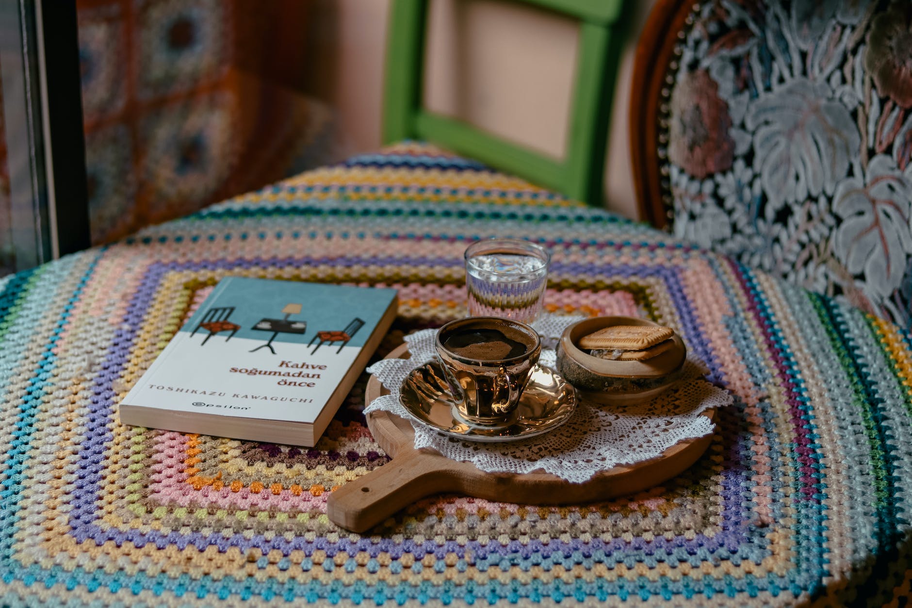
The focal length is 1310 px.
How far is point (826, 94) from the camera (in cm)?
108.4
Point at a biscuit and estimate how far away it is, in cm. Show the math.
Position in the image: (626, 337)
Endpoints: (579, 341), (674, 332)
Apparent size = sqrt((674 - 579)^2 + (341 - 332)^2) = 95 px
Real size: about 6.2 cm
Depth = focal length * real size / apparent size = 1310 * 6.2 / 95 = 85.5 cm
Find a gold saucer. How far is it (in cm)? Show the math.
Position in the image: (527, 421)
Endpoints: (399, 401), (575, 408)
Apparent size = sqrt((575 - 399)^2 + (408 - 401)^2) = 176 px
Real size: about 11.3 cm
Depth = focal length * real size / apparent size = 1310 * 11.3 / 176 = 84.1 cm
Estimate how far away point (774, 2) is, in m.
1.11
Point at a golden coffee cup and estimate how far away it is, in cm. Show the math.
Position in the image: (487, 366)
Endpoints: (485, 425), (489, 317)
Apparent size = sqrt((489 - 485)^2 + (425 - 317)^2) = 108 px
Real size: about 6.8 cm
Depth = focal length * real size / apparent size = 1310 * 6.8 / 108 = 82.5 cm
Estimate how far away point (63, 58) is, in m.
1.02
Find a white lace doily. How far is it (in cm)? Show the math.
Position in the image: (578, 433)
Endpoints: (367, 405), (712, 427)
Apparent size = sqrt((712 - 367)^2 + (427 - 405)^2) = 346 px
Real size: about 21.8 cm
Depth = focal length * real size / apparent size = 1310 * 21.8 / 346 = 82.5 cm
